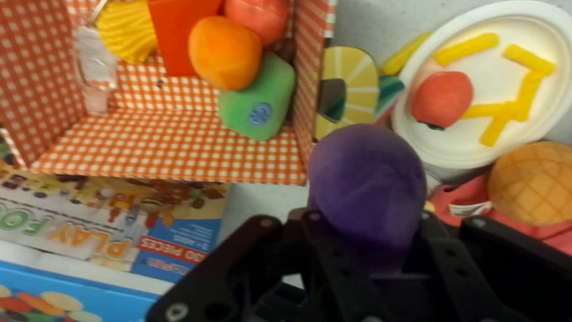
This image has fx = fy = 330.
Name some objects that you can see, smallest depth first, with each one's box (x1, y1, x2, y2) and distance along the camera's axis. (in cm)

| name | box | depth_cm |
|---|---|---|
| orange plush fruit | [189, 16, 262, 91] | 23.7 |
| play food box | [0, 261, 159, 322] | 27.2 |
| white plate | [392, 1, 572, 169] | 29.1 |
| red plush fruit | [412, 72, 474, 130] | 29.8 |
| yellow toy french fry | [504, 44, 556, 76] | 30.9 |
| yellow toy french fry | [434, 33, 499, 67] | 30.9 |
| yellow toy french fry | [381, 33, 432, 75] | 31.8 |
| play food box | [0, 160, 230, 282] | 31.8 |
| yellow toy french fry | [513, 71, 544, 122] | 32.3 |
| orange checkered box | [0, 0, 337, 184] | 33.9 |
| yellow toy french fry | [461, 103, 506, 119] | 34.3 |
| yellow toy french fry | [480, 113, 512, 147] | 35.6 |

